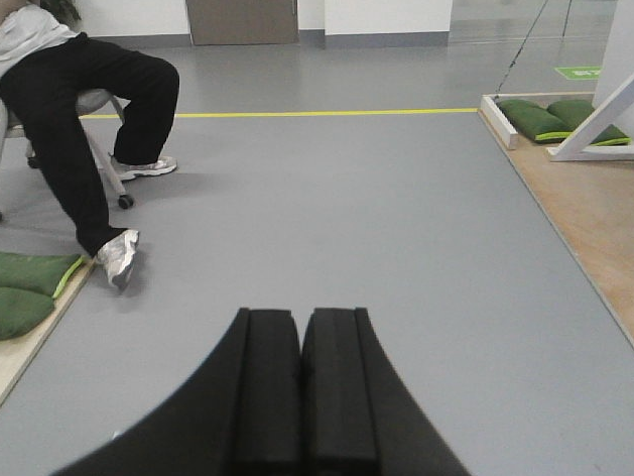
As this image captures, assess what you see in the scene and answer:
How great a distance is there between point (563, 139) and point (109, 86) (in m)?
1.911

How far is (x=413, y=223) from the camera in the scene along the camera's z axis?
177.1cm

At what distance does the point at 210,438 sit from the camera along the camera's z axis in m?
0.087

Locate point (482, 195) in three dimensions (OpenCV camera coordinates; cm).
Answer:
(62.9, -16.5, 191.8)

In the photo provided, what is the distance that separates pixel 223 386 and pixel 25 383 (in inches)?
53.55

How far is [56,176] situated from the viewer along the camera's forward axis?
1.527 metres

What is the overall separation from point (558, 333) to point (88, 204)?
1400 millimetres

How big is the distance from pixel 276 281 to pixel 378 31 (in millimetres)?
2898

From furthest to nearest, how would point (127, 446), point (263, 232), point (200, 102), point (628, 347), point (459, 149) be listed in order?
point (200, 102)
point (459, 149)
point (263, 232)
point (628, 347)
point (127, 446)

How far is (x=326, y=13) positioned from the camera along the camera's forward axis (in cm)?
373.1

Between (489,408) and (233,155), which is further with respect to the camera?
(233,155)

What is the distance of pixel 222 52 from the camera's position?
12.830ft

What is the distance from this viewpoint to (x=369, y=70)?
3.352 meters

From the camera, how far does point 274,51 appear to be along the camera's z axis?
3868 mm

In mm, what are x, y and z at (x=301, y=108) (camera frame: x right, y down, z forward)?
(-86, -735, 2793)

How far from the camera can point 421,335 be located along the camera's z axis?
52.22 inches

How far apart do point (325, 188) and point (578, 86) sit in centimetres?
187.9

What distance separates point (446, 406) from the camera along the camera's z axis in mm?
1144

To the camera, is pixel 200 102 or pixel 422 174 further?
pixel 200 102

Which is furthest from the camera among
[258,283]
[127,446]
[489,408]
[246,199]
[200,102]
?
[200,102]

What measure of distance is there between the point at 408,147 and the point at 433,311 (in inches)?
43.17

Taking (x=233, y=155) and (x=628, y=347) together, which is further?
(x=233, y=155)

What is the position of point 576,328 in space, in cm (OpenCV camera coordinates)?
(67.0, 23.2, 133.0)
